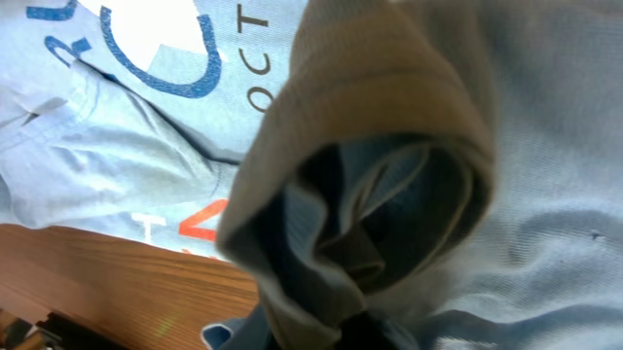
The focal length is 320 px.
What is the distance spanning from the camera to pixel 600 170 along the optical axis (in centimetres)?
11.7

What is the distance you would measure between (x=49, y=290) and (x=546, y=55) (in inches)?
19.97

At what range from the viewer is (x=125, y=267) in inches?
11.23

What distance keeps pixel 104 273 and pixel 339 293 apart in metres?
0.32

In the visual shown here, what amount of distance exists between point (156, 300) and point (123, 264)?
0.146 feet

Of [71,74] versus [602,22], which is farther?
[71,74]

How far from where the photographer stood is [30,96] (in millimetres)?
210

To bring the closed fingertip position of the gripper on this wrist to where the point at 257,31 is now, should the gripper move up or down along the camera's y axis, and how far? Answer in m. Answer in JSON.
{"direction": "up", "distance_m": 0.096}

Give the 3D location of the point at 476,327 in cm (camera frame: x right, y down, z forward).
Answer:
(9.3, 8.5, 17.3)

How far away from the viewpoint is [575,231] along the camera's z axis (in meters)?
0.13

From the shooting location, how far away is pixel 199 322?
0.27 meters

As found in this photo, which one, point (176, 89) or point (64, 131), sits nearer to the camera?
point (176, 89)

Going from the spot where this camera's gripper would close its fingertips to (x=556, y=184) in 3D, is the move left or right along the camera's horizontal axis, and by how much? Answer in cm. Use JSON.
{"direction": "right", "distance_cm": 9.8}

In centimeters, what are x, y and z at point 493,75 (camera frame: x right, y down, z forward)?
(6.8, -3.6, 11.6)

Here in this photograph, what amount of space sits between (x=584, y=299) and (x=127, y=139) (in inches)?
10.15

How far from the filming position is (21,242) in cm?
34.7

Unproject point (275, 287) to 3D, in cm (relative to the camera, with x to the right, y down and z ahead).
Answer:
(-0.7, 2.5, 7.0)

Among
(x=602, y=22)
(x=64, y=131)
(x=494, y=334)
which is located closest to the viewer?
(x=602, y=22)

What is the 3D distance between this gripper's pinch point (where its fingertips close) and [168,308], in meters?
0.24

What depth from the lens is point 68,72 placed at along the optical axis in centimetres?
17.6

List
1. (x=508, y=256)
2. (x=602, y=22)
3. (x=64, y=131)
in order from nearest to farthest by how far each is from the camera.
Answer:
(x=602, y=22) → (x=508, y=256) → (x=64, y=131)

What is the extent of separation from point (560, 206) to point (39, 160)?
0.33 metres

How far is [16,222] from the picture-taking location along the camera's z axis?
26.5 cm

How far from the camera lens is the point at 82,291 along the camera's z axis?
0.34 metres

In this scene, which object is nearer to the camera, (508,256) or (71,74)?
(508,256)

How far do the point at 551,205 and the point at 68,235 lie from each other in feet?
1.23

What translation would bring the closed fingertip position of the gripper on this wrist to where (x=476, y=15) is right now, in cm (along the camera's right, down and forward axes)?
(5.9, -9.0, 1.5)
